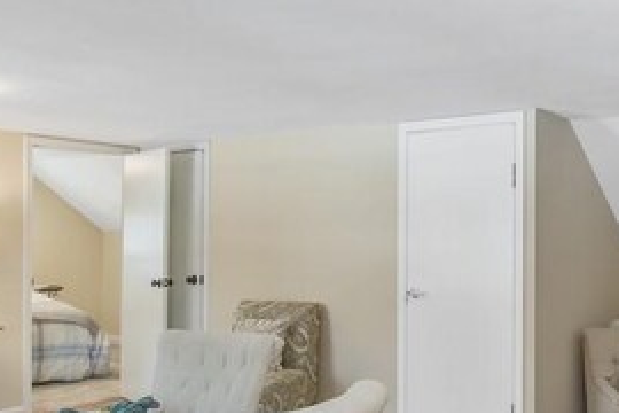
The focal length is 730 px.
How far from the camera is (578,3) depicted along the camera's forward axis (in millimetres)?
2324

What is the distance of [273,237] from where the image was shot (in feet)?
17.9

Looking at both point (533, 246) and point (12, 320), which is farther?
point (12, 320)

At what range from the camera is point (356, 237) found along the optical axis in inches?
193

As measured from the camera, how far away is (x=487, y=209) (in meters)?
4.17

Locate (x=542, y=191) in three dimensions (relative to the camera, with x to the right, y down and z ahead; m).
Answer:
(1.32, -0.09, 4.01)

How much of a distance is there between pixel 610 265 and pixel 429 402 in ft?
5.41

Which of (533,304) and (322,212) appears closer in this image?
(533,304)

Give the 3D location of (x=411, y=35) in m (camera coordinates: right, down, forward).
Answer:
(0.40, -0.64, 2.80)

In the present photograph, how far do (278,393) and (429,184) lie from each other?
159 cm

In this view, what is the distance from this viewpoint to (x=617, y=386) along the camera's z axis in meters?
4.10

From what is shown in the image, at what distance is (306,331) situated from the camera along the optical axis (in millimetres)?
4970

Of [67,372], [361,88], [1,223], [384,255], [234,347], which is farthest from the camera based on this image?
[67,372]

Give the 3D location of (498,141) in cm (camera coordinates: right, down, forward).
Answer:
(110, -38, 414)

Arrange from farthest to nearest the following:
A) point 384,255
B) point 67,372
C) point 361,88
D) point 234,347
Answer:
point 67,372 > point 384,255 > point 361,88 > point 234,347

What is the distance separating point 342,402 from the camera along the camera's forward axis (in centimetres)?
147

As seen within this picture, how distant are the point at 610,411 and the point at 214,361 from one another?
2.47 m

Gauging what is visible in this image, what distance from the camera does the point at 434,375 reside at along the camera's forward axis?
4.38 m

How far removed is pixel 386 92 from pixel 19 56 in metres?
1.64

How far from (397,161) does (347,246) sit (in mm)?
706

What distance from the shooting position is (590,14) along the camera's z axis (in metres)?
2.43

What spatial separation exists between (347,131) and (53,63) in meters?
1.96

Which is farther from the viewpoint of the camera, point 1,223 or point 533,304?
point 1,223
